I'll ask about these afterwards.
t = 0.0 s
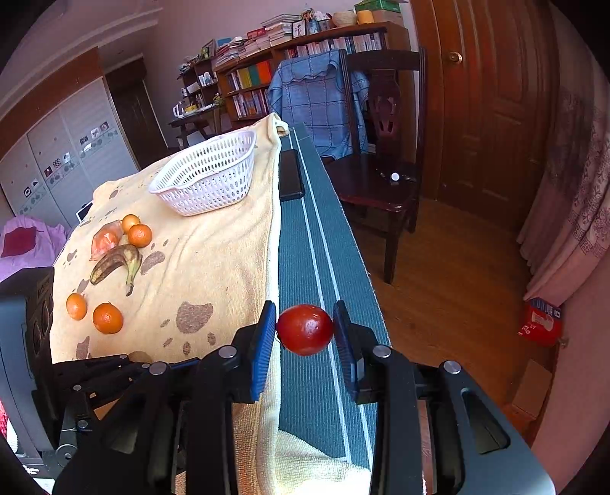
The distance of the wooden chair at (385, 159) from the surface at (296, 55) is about 943 mm.
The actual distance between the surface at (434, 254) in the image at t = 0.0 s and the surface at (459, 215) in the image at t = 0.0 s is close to 413 mm.
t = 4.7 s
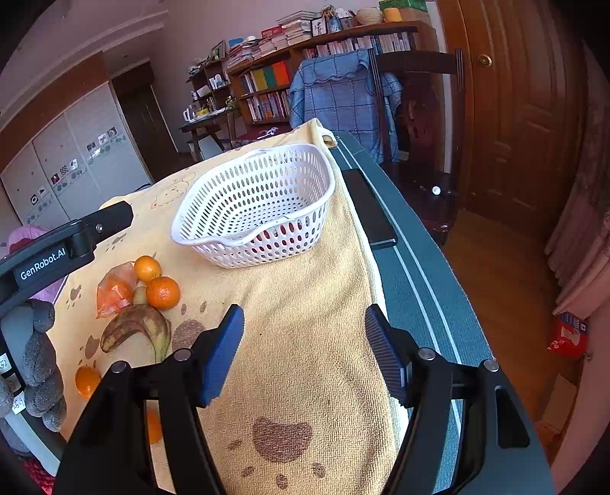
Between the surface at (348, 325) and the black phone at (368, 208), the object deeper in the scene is the black phone at (368, 208).
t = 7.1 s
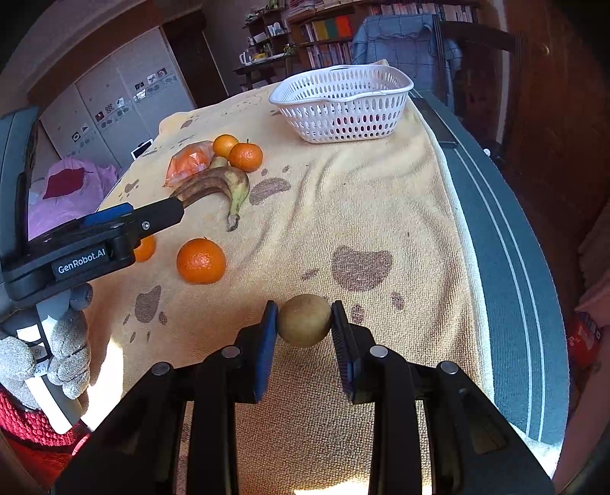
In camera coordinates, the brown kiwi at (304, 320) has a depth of 110 mm.
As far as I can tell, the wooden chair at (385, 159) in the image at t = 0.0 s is 956 mm from the camera.
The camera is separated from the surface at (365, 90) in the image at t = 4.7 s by 847 mm.
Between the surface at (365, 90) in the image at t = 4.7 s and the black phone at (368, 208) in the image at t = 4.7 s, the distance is 899 mm.
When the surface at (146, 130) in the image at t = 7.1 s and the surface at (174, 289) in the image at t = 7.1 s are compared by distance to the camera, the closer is the surface at (174, 289) in the image at t = 7.1 s.
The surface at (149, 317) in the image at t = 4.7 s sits 197 mm from the camera.
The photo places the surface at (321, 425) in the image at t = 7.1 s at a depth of 98 mm.
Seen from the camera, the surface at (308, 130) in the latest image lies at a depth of 241 mm.
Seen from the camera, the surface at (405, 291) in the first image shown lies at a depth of 948 mm.
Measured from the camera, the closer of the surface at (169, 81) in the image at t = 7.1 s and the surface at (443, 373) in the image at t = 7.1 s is the surface at (443, 373) in the image at t = 7.1 s.
